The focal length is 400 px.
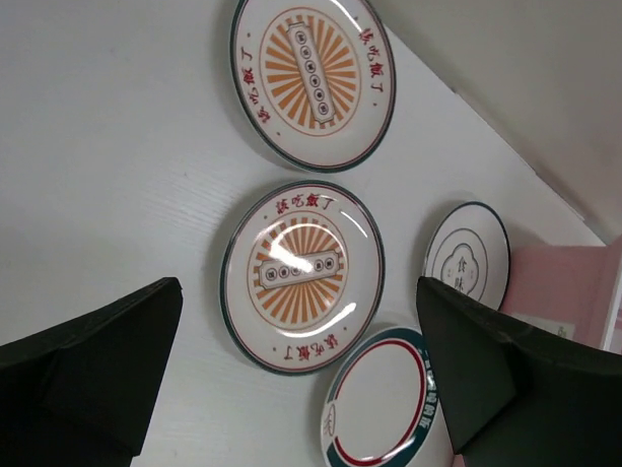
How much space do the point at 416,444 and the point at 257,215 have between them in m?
0.34

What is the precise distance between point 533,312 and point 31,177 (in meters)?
0.55

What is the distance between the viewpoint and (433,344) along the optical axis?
5.16 inches

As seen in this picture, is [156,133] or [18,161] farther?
[156,133]

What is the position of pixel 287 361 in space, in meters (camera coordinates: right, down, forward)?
(-0.021, 0.117, 0.360)

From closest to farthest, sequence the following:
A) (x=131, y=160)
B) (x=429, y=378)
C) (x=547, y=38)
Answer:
(x=131, y=160) < (x=547, y=38) < (x=429, y=378)

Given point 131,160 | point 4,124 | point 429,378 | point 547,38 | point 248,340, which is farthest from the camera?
point 429,378

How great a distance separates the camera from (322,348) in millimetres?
384

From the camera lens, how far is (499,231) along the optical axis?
20.93 inches

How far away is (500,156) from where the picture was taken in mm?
545

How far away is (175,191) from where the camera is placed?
1.001ft

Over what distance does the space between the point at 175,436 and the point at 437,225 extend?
33.9 cm

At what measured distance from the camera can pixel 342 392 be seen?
0.41 metres

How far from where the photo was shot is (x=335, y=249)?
0.39 meters

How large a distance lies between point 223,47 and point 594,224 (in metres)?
0.72

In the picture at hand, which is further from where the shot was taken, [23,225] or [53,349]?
[23,225]

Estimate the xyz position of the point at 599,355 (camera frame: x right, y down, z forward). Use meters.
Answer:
(0.055, 0.023, 0.074)

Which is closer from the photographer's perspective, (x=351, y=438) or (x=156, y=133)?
(x=156, y=133)

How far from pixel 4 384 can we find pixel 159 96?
0.884 ft

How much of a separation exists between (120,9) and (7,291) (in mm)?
205

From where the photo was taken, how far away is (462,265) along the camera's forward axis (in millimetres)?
503

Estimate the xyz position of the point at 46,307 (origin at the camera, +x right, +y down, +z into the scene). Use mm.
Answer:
(-178, 49, 263)

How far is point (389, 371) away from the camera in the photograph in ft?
1.45
